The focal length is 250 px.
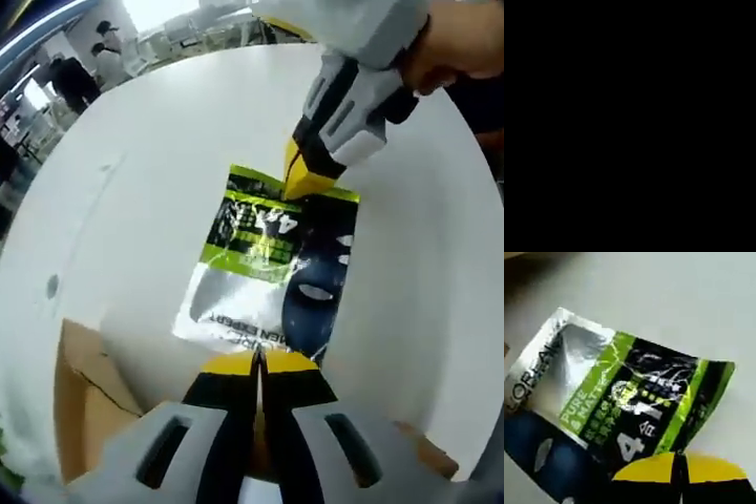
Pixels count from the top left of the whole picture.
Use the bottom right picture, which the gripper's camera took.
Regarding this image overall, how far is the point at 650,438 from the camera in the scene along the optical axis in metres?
0.140

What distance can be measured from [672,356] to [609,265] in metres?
0.123

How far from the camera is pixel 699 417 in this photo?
0.133 meters

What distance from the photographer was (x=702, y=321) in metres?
0.165

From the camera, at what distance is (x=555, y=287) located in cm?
22.9

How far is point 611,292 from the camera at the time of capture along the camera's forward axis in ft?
0.665

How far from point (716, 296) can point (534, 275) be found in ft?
0.647

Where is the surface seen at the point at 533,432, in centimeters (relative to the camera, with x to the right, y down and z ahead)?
(-6.5, 3.7, 16.0)

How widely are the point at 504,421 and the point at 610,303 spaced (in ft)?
0.404

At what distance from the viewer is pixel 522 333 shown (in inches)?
8.41

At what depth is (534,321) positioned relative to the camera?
0.707 feet

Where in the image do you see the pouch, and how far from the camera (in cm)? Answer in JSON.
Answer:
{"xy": [619, 402], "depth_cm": 15.5}

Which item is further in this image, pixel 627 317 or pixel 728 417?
pixel 627 317

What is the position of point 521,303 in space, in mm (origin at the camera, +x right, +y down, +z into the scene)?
(-114, -71, 236)

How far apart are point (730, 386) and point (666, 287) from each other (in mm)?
96

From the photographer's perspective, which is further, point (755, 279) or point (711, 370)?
point (755, 279)

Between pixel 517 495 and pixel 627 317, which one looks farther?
pixel 627 317

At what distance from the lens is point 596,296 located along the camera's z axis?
206 millimetres
